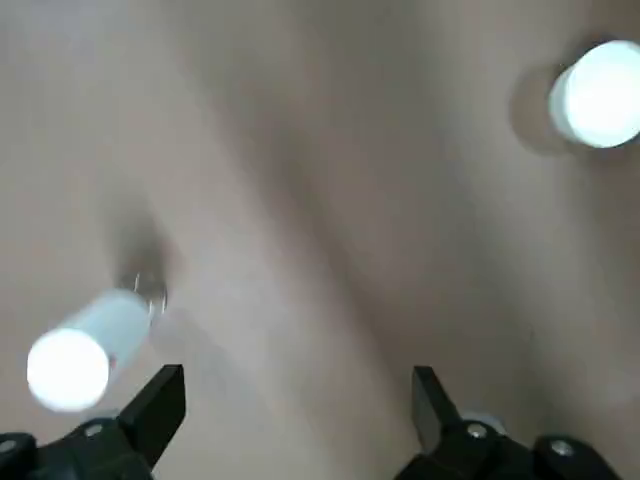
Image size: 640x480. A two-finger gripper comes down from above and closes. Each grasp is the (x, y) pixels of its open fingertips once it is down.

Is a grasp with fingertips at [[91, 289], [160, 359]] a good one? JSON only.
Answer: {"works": false, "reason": "slips"}

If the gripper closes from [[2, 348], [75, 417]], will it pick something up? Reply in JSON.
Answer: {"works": false, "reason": "slips"}

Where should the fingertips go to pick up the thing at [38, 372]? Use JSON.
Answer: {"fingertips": [[45, 319], [126, 383]]}

